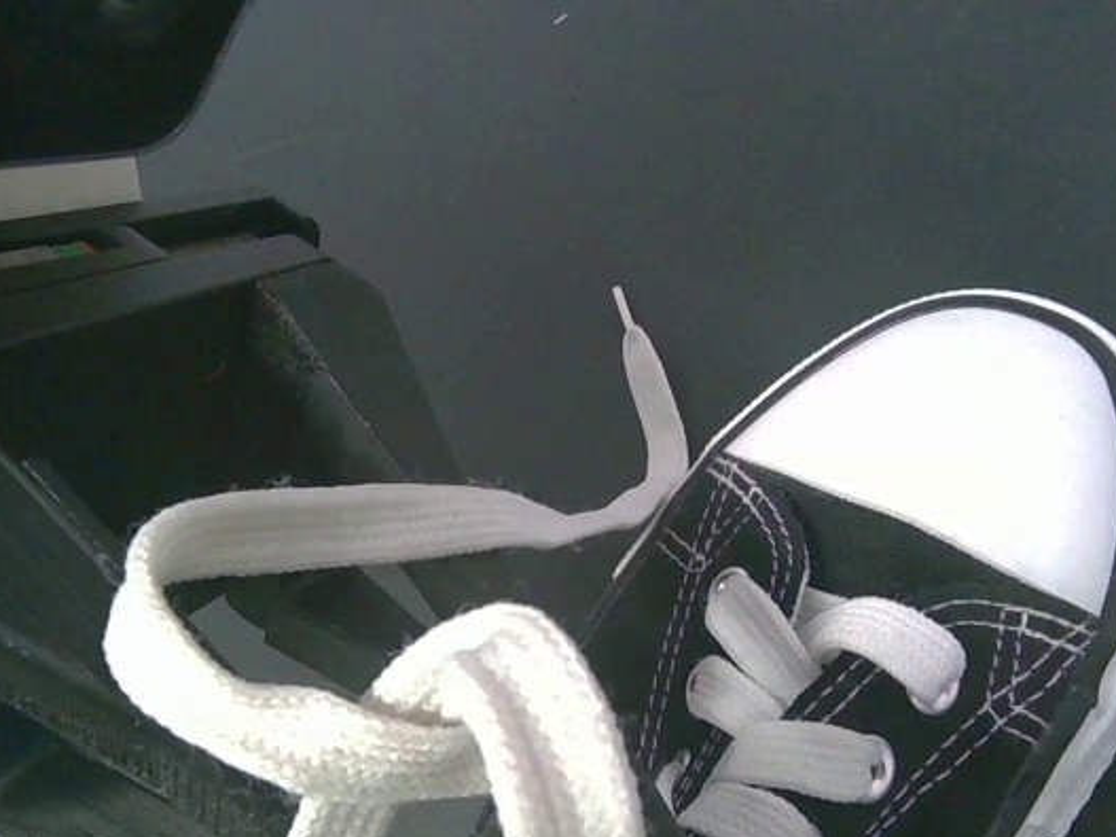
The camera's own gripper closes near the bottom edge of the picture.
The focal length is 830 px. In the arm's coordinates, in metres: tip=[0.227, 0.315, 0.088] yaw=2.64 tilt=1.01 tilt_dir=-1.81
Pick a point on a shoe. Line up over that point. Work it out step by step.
Shoe: pixel (875, 634)
Spot straight below the gripper: (583, 799)
Offset right in the picture ≈ 0.033 m
Offset up in the picture ≈ 0.026 m
Picture right, in the arm's axes = (cos(yaw), sin(yaw)) = (cos(2.64), sin(2.64)) = (-0.877, 0.481)
Picture up, in the arm's axes = (-sin(yaw), cos(yaw)) = (-0.481, -0.877)
Move = offset right * picture right + offset up * picture up = 0.033 * (-0.877, 0.481) + 0.026 * (-0.481, -0.877) = (-0.041, -0.007) m
Target = tip + move = (0.227, 0.315) + (-0.041, -0.007) = (0.186, 0.308) m
Length of the move = sqrt((-0.041)^2 + (-0.007)^2) = 0.042 m
Lined up to begin with (within 0.02 m)? 0.042 >= 0.02, so no
